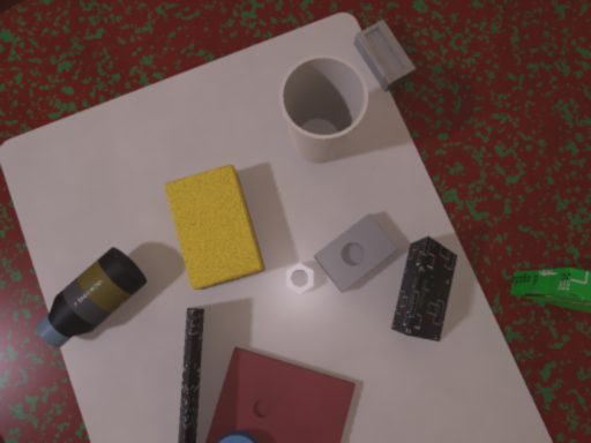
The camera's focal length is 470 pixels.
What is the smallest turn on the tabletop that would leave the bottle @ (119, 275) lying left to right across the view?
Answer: 42°
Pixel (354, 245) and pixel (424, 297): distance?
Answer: 8 centimeters
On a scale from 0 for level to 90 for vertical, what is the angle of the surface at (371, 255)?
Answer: 0°
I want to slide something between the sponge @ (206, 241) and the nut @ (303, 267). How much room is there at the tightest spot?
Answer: 2 centimeters
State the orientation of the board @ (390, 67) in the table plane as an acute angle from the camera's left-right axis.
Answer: 60°
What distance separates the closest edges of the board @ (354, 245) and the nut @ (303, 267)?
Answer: 1 centimeter
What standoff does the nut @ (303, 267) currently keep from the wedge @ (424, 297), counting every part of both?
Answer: 8 centimeters
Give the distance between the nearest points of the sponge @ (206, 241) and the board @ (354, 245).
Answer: 5 centimeters
